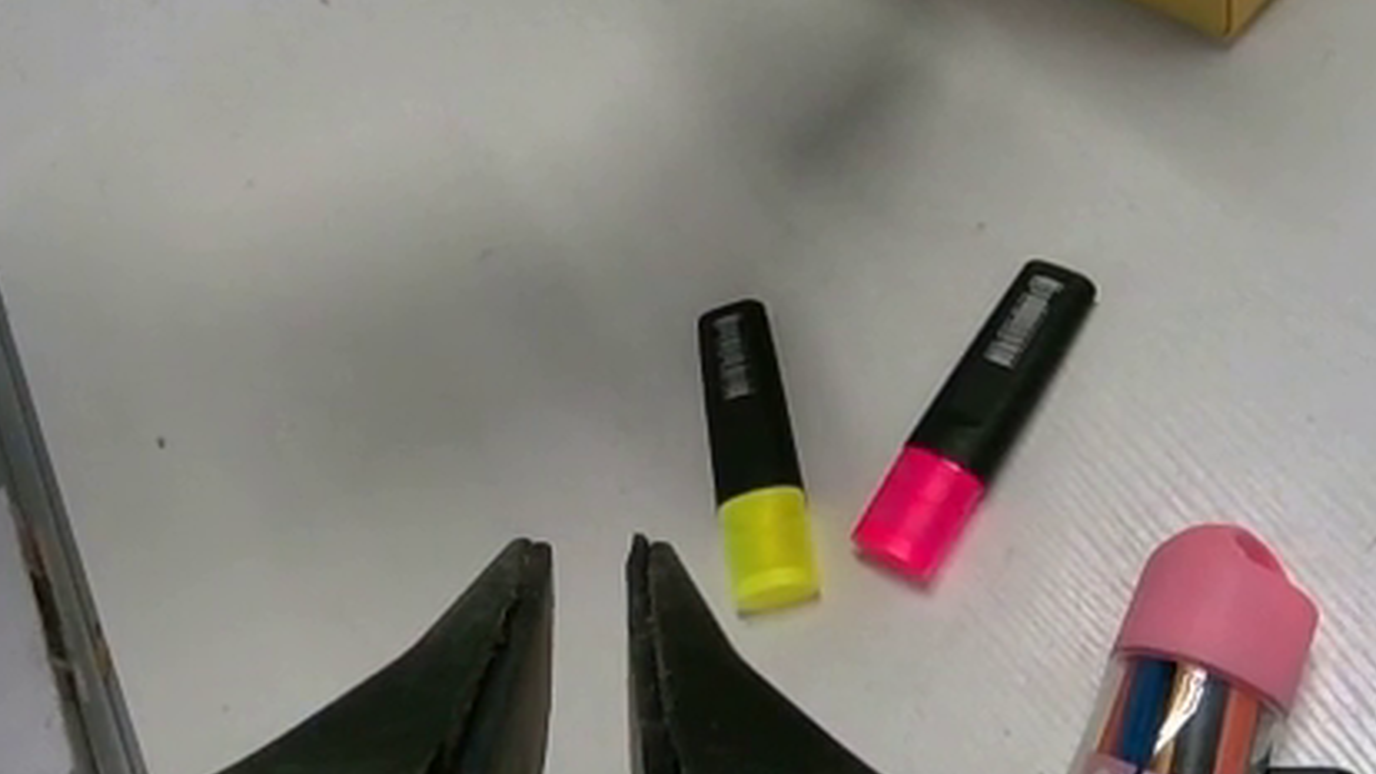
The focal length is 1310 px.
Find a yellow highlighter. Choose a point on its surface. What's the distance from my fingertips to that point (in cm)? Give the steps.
Where the fingertips would meet: pixel (590, 573), depth ≈ 14.9 cm
Yellow highlighter: pixel (766, 526), depth ≈ 38.9 cm
Ahead = object depth - fingertip depth = 38.9 - 14.9 = 24.0 cm
Right of the fingertips ≈ 4.2 cm
Down from the fingertips ≈ 1.3 cm
Distance = √(ahead² + right² + down²) = √(24.0² + 4.2² + 1.3²) = 24.4 cm
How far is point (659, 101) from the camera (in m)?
0.505
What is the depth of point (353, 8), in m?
0.608
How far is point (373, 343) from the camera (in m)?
0.506
